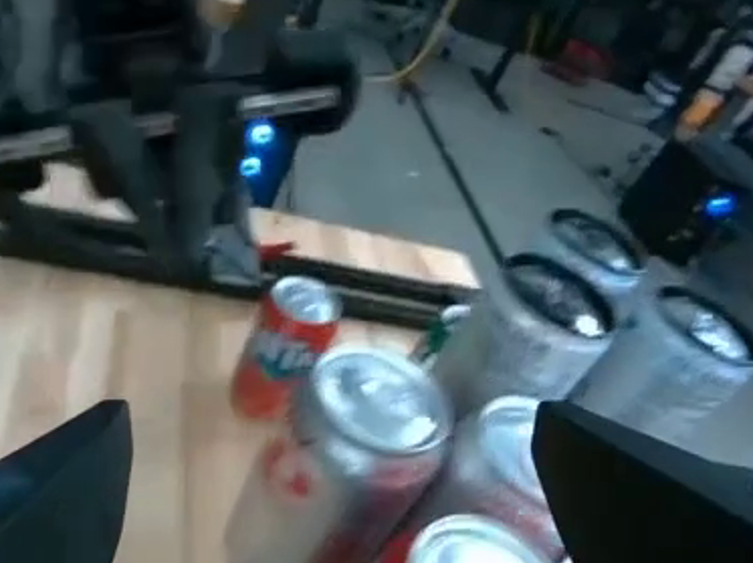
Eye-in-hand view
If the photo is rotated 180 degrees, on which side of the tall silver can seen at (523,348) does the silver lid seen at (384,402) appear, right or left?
right
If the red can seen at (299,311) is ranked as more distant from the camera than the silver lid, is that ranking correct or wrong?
correct
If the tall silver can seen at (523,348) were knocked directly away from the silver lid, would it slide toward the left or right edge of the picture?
right
